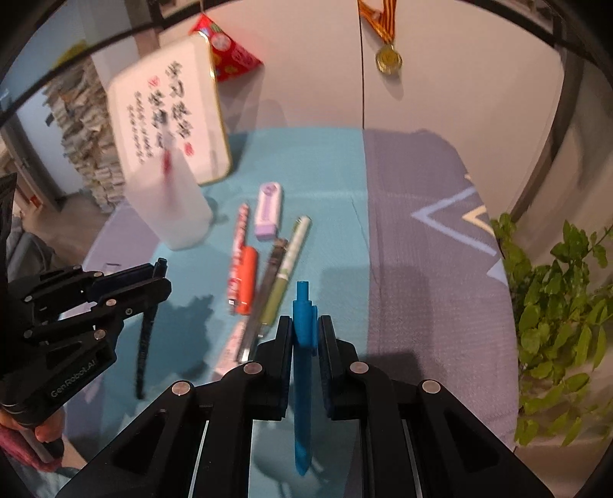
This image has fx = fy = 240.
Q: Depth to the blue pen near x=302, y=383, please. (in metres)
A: Approximately 0.111 m
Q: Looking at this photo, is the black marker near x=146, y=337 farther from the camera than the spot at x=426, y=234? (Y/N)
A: N
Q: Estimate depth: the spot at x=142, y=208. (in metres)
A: Approximately 0.192 m
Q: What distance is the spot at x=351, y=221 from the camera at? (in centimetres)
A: Approximately 24.1 cm
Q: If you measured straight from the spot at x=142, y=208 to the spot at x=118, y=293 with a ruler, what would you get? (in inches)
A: Approximately 4.7 in
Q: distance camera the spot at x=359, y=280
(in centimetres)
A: Approximately 20.4 cm
